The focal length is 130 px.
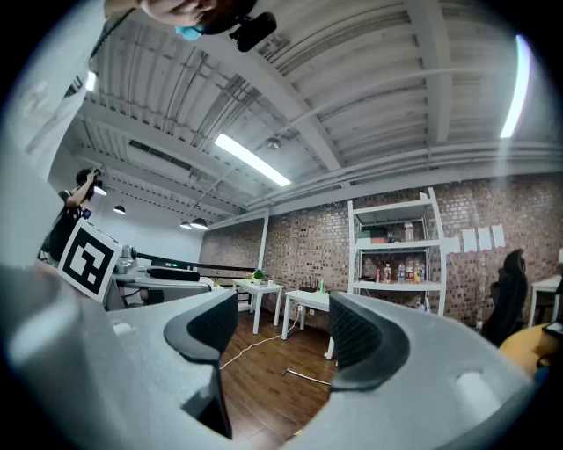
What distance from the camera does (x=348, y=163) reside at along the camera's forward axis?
2171mm

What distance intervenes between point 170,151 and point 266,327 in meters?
3.461

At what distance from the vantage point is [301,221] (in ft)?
9.226

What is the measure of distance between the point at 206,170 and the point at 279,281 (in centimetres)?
270.2

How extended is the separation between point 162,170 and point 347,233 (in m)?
3.886

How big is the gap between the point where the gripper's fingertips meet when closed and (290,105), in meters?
1.606

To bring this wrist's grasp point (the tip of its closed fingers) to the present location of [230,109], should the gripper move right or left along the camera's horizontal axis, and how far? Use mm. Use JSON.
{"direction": "left", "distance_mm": 696}

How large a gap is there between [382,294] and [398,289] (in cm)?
66.7

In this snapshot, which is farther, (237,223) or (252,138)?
(237,223)

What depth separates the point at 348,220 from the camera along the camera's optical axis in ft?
6.965

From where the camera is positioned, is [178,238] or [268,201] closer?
[268,201]

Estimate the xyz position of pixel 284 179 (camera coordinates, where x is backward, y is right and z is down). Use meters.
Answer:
(-1.948, 0.035, -0.660)

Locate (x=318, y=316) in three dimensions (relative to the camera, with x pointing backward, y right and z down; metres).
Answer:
(-1.934, 0.616, 1.572)

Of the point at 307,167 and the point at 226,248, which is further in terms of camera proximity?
the point at 226,248

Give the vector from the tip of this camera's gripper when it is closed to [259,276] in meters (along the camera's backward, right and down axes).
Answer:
(-2.091, -0.393, 0.864)

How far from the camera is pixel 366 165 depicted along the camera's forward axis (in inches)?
63.38

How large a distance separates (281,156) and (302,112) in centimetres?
109.9

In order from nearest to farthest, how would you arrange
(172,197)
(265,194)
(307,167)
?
(307,167)
(265,194)
(172,197)

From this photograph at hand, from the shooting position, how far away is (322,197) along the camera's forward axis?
259.8cm

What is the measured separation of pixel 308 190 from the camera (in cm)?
251.8

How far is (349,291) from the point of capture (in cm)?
126.0

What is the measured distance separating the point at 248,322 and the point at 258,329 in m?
0.285

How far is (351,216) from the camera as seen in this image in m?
1.499

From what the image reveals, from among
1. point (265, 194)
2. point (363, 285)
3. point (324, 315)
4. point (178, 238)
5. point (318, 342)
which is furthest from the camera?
point (178, 238)

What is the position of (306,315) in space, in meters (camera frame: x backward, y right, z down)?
(-2.081, 0.432, 1.632)

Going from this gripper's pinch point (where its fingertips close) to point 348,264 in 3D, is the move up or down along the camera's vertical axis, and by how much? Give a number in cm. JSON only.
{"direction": "down", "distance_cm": 58.5}

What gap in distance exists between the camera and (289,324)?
7.071 ft
